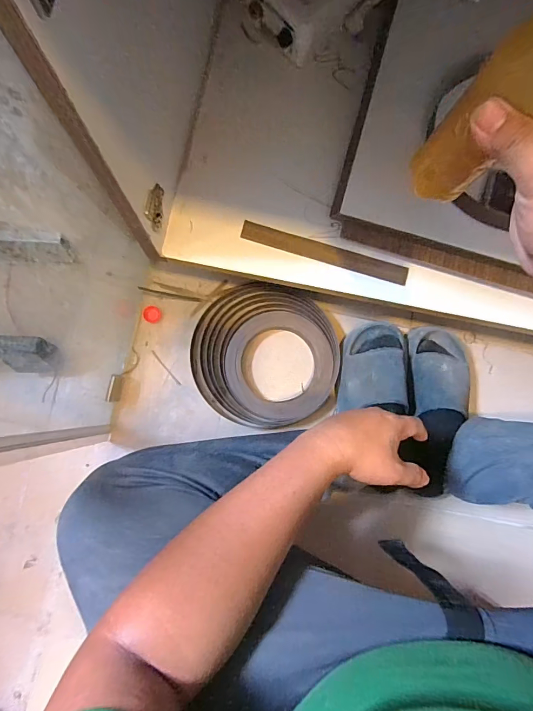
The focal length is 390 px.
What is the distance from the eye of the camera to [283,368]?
68.7 cm

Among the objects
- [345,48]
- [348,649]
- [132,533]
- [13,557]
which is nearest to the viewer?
[348,649]

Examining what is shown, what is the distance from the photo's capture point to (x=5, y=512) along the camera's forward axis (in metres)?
0.671

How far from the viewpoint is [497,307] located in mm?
522

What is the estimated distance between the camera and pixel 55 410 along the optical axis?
690 mm

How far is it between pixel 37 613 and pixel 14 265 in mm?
598

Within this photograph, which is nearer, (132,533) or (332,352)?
(132,533)

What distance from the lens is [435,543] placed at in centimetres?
68.1

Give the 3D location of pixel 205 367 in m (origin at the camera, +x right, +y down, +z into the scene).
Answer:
(-0.104, 0.021, 0.664)

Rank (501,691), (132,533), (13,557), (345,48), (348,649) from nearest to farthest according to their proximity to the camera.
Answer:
(501,691) < (348,649) < (132,533) < (345,48) < (13,557)

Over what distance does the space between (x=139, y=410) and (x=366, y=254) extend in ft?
1.480

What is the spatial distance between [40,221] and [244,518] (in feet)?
1.085

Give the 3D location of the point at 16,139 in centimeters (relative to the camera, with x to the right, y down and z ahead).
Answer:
(-19.8, -17.1, 30.8)

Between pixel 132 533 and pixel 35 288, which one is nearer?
pixel 132 533

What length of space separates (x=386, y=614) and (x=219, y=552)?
164 millimetres

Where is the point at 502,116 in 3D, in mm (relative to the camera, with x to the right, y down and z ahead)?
(136, -137, 224)

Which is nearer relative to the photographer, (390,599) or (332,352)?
(390,599)

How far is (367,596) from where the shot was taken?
14.18 inches

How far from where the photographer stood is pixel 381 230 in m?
0.570

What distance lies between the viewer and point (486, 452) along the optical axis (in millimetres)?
539

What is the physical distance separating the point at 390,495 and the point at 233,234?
47.7cm

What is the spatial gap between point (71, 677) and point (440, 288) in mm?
575

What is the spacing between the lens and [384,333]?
0.664m
